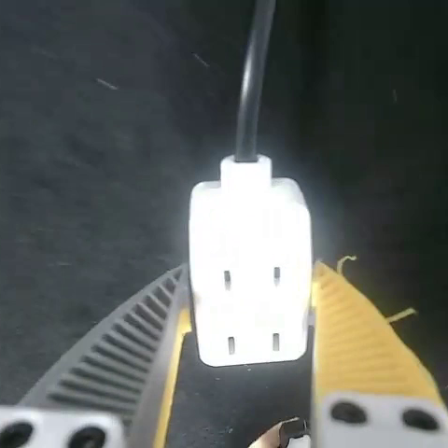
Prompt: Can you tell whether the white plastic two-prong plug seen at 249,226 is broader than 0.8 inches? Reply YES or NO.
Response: YES

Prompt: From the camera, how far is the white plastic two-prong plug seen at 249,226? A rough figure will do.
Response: 0.11 metres

